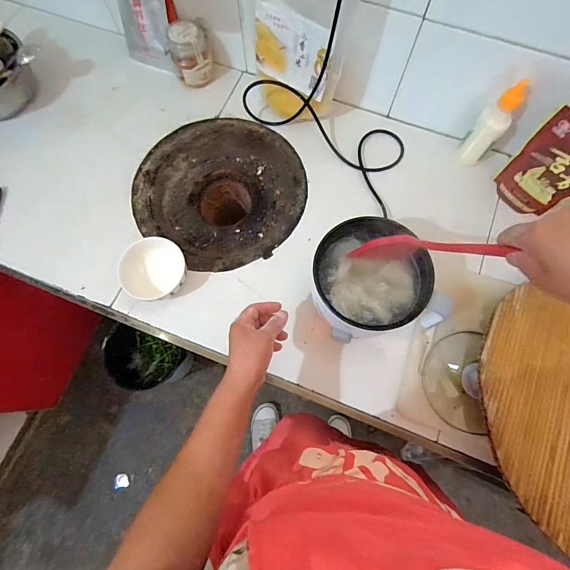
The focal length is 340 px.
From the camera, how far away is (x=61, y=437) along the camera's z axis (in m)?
1.263

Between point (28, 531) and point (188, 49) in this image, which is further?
point (28, 531)

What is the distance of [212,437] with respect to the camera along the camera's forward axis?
36.8 cm

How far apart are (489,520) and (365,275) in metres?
1.158

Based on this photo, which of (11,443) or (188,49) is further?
(11,443)

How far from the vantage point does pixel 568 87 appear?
574 millimetres

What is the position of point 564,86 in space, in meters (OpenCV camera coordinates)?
(0.468, -0.333, 0.576)

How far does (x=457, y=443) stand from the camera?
0.550m

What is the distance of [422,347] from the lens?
0.588 meters

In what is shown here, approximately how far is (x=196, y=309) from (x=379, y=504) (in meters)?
0.429

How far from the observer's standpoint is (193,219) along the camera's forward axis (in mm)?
741

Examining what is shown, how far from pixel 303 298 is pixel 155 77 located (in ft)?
2.177

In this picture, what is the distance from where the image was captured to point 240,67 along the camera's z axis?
2.515 ft

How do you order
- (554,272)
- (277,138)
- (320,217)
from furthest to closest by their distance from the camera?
(277,138), (320,217), (554,272)

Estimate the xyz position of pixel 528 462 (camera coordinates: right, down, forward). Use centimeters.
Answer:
(33.4, 24.3, 47.3)

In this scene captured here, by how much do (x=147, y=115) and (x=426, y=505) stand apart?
92.7cm

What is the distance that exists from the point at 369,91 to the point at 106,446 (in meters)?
1.433

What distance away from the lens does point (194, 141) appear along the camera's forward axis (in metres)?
0.760

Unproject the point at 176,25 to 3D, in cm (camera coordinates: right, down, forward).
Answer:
(-21.4, -51.1, 67.8)

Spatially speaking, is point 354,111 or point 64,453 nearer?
point 354,111

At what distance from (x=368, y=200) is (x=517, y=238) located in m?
0.399

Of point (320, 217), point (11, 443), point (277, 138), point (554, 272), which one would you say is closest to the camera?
point (554, 272)

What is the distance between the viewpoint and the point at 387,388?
0.586 meters
